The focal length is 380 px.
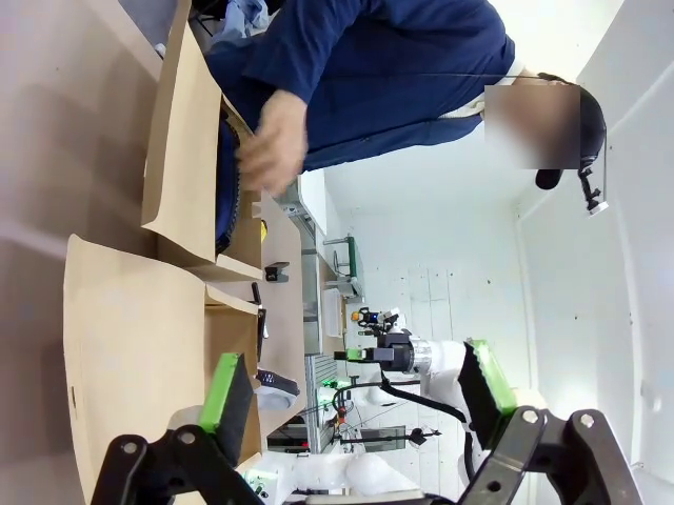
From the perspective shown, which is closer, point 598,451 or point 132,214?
point 598,451

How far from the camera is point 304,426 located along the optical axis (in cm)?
228.4

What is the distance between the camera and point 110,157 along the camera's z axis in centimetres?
37.0

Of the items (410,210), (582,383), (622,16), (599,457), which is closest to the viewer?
(599,457)

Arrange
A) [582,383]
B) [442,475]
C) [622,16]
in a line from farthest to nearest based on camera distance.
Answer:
[442,475], [582,383], [622,16]

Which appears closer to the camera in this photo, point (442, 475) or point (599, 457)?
point (599, 457)

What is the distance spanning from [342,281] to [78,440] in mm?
2212

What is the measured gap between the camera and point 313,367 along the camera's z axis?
2070 mm

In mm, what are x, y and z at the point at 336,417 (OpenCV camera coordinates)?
(-3, 1003, 2268)

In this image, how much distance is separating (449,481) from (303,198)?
3.30 meters

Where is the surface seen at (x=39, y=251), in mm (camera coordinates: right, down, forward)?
(-264, -5, 266)

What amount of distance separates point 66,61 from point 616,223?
3.22 metres

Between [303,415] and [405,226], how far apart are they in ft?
8.59

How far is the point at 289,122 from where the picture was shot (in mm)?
518

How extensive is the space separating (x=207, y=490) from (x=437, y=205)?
14.034ft

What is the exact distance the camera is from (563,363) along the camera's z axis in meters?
3.15

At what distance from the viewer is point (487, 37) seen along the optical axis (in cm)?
59.9

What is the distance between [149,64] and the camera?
438 millimetres

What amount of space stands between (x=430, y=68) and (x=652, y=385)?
2.69m

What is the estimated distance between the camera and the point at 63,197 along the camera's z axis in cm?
29.9

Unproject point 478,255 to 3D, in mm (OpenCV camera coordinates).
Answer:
(1559, -33, 4009)

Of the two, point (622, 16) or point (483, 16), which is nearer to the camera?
point (483, 16)

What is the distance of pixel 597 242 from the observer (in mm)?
2655
